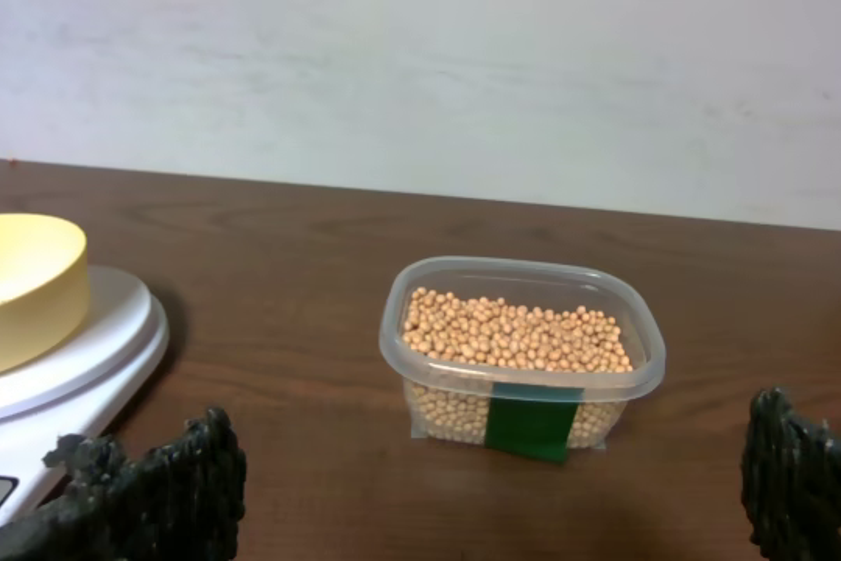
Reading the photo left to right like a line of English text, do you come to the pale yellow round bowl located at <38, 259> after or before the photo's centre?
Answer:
Before
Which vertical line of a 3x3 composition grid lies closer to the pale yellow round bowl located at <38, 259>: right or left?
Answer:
Left
